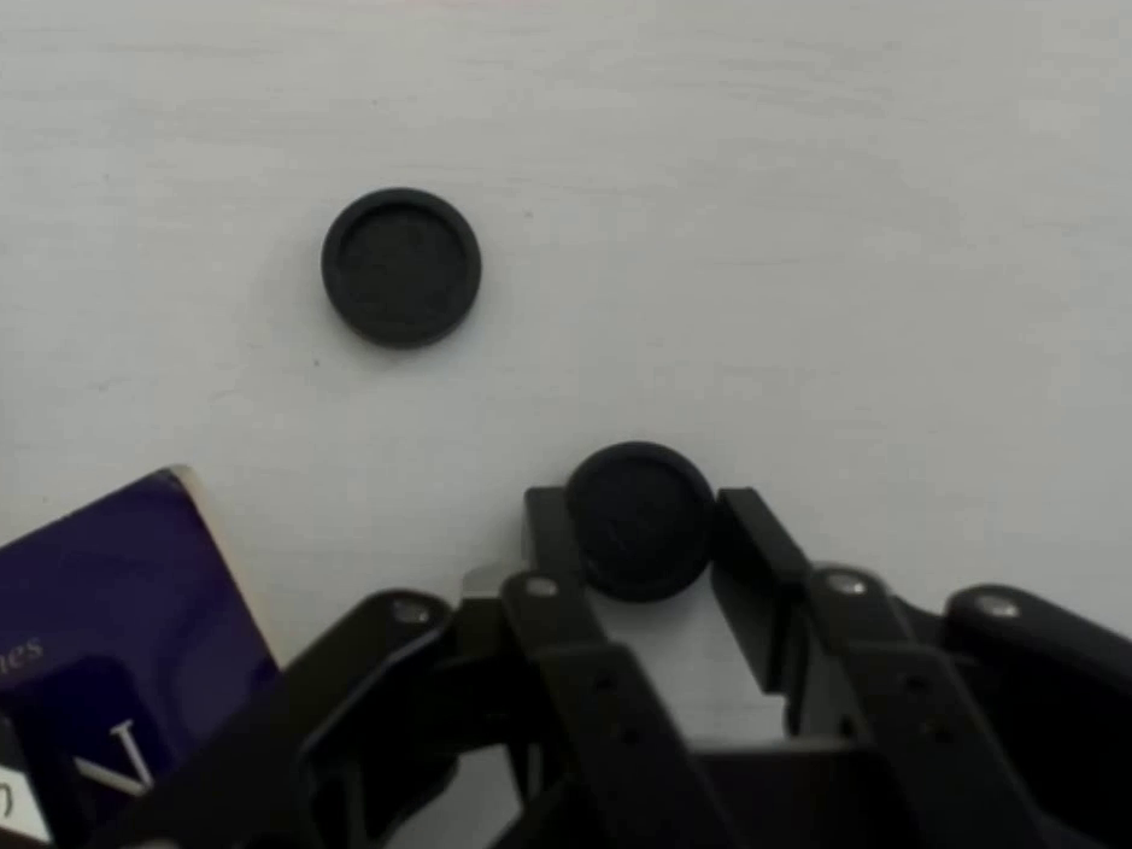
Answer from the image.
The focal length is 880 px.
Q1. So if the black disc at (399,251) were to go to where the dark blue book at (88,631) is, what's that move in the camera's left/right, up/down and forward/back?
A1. Left by 44 millimeters, down by 66 millimeters, back by 39 millimeters

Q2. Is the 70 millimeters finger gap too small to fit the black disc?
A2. No

